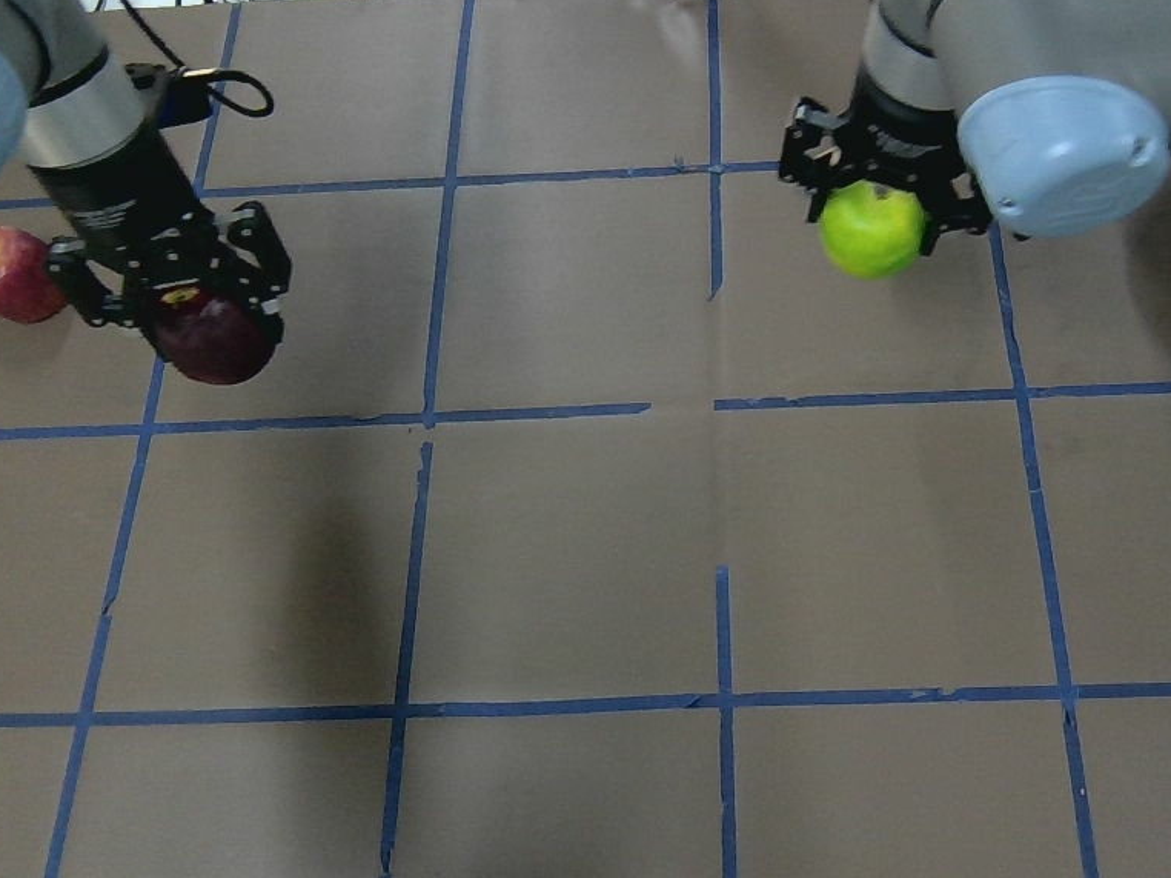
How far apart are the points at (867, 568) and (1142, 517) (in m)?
0.216
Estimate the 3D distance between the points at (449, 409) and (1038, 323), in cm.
49.8
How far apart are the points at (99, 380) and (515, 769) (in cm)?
50.3
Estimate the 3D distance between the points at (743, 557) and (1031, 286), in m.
0.342
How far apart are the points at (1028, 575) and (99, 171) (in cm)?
67.7
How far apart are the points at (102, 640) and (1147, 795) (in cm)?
78.2
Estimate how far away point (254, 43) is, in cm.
108.4
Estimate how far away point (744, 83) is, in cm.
102.4
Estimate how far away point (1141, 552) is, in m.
0.815
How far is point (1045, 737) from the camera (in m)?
0.765
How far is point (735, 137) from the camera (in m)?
0.993
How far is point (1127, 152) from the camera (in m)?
0.426
